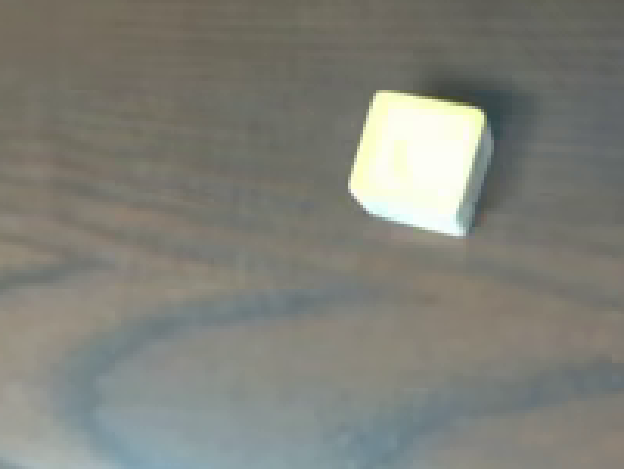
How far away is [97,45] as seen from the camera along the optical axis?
0.339 meters

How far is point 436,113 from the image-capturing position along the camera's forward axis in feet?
0.901

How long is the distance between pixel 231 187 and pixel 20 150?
79 mm

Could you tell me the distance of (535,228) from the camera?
0.967 ft

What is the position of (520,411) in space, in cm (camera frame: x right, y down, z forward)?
(5.4, 4.8, 28.6)

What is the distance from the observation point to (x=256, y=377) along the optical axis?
0.304m

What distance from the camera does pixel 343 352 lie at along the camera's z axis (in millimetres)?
300

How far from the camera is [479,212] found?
0.980 feet

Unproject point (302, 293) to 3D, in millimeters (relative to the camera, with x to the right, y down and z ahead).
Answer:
(-4, 18, 306)

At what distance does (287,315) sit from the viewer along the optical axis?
0.306m

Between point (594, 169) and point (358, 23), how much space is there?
8.1 cm

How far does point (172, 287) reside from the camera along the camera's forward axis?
31.6 centimetres

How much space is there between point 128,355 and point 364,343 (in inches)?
2.91

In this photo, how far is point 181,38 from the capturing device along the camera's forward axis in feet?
1.089

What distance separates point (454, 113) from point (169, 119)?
9.8cm

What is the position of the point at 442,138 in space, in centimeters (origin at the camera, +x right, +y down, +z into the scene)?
(3.2, -2.5, 27.3)

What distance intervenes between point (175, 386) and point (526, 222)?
11.2 cm
